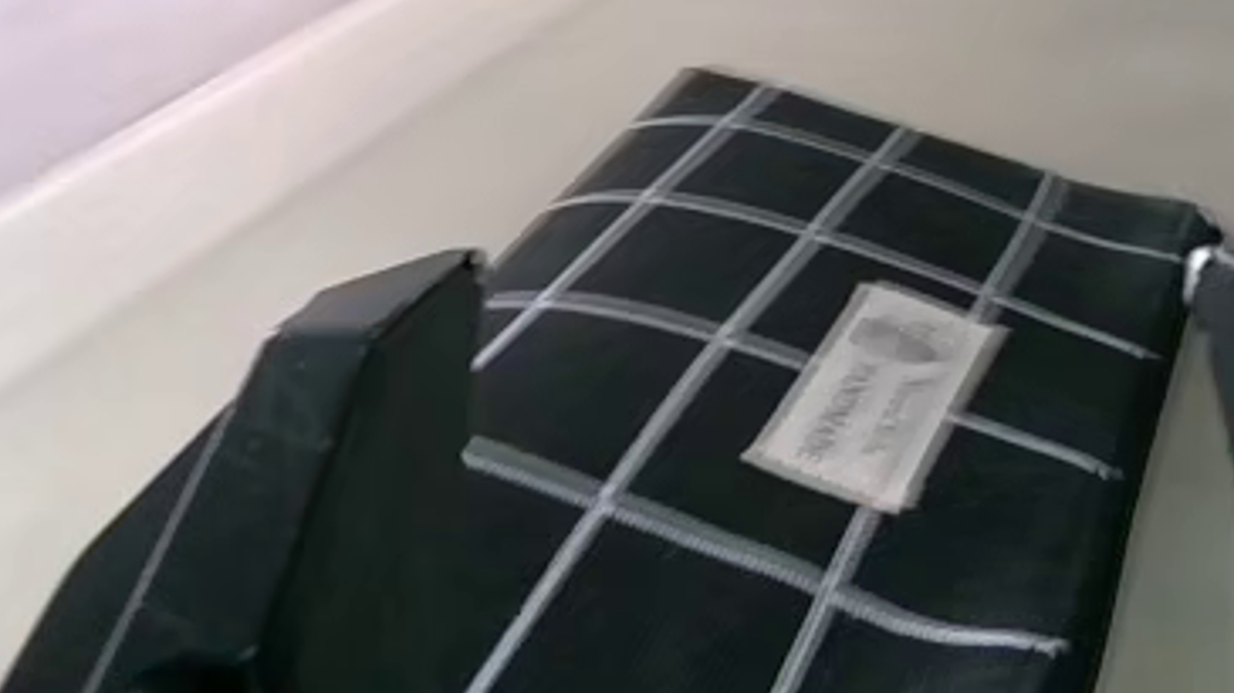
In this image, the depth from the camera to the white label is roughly 22.9 centimeters.
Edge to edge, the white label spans 2.6 centimeters.
